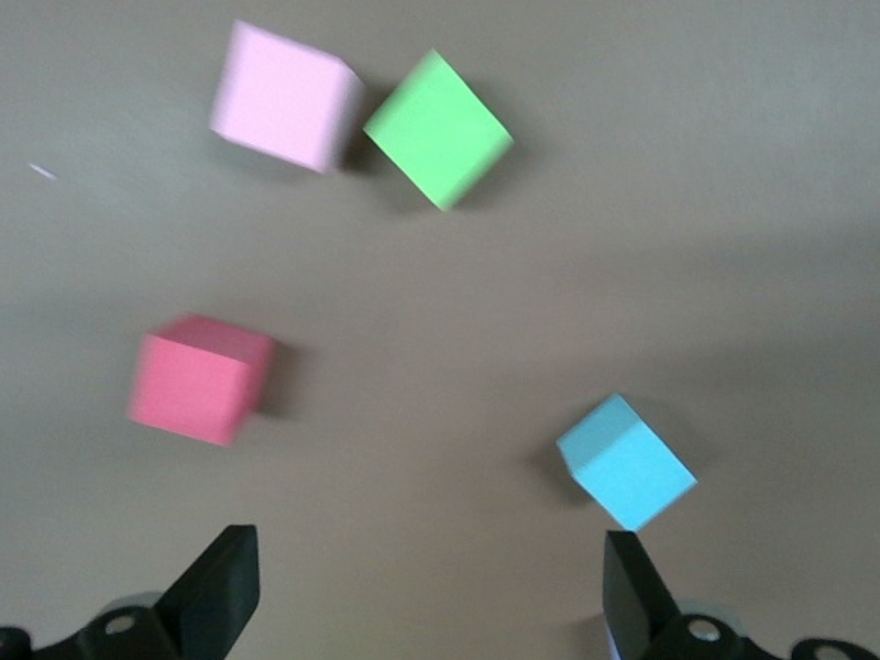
In this shot, the vertical image direction of the pink block near [287, 102] with respect to the blue block near [621, 463] is up.
In the image, the sideways direction away from the green block near [431, 126] for the gripper is right.
Which way the blue block near [621, 463] moves to reach the green block near [431, 126], left or right in the image: left.
Horizontal direction the pink block near [287, 102] must be moved in the image to align with the gripper: right.
Vertical direction in the photo, the blue block near [621, 463] to the green block near [431, 126]: up.
